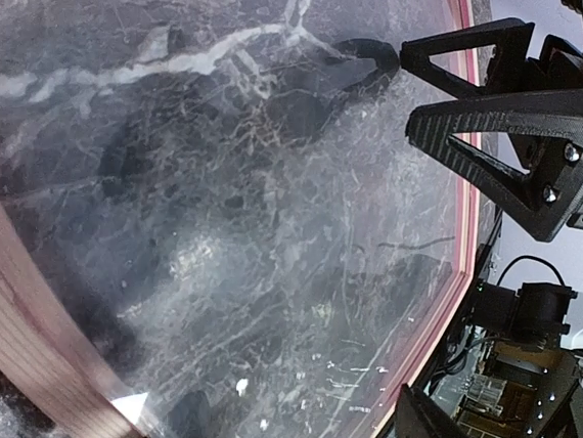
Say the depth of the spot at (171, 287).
That's 105 millimetres.
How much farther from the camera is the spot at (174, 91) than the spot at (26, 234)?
The spot at (174, 91) is farther by 23 millimetres.
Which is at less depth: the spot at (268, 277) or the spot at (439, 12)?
Should be the spot at (268, 277).
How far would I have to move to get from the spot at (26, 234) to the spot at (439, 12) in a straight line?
Best guess: 281 millimetres.
